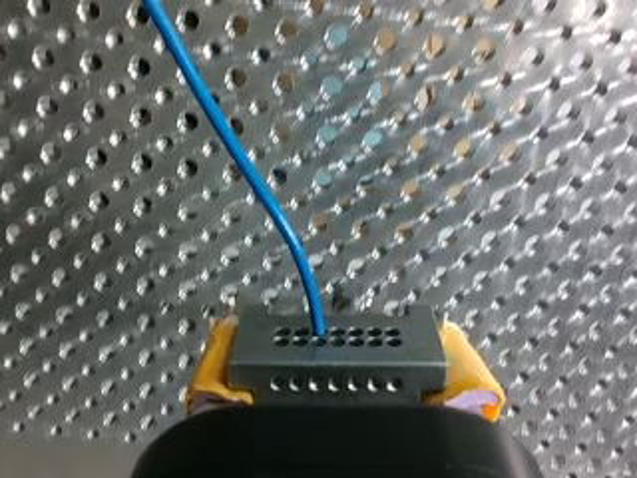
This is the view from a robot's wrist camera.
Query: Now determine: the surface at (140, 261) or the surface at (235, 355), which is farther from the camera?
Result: the surface at (140, 261)
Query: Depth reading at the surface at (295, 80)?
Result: 25.4cm
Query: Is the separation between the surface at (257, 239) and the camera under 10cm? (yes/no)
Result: no
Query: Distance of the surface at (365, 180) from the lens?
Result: 26.8cm
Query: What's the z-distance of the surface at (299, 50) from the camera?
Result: 24.9cm
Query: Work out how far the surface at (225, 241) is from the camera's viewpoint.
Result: 28.1cm
